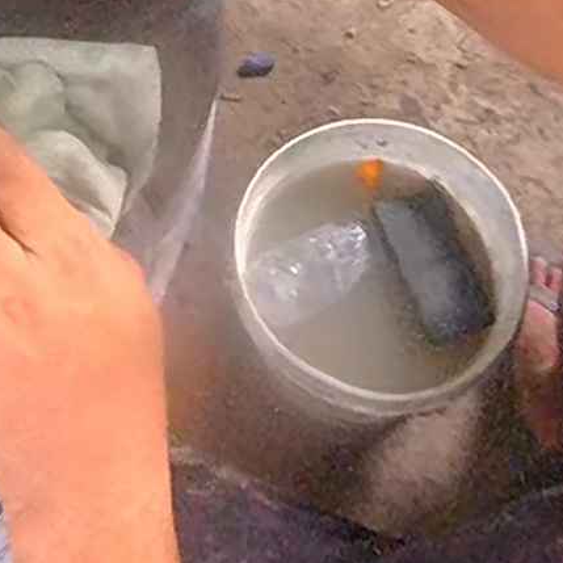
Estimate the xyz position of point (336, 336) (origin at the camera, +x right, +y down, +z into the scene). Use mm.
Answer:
(45, 43, 699)

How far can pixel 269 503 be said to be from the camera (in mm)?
649

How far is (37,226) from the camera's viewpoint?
266mm

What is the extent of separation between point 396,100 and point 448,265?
331 millimetres

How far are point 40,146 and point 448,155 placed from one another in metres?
0.540

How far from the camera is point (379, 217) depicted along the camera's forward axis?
788mm

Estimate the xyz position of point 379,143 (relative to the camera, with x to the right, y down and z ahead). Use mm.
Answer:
(95, -138, 774)

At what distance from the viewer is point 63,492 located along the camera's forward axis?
0.288 meters

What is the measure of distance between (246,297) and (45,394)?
417 millimetres

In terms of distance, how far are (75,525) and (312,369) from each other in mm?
401

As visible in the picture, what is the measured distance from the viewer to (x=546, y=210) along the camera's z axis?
39.55 inches

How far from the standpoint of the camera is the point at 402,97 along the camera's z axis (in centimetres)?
103.3

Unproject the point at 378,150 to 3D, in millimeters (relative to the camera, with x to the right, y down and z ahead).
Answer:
(94, -132, 778)

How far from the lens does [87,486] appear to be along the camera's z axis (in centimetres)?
28.8

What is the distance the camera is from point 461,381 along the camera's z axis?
2.215 feet

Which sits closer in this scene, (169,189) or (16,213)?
(16,213)

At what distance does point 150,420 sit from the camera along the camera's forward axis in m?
0.303

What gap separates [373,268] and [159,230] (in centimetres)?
21.5

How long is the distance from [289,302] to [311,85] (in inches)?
17.43
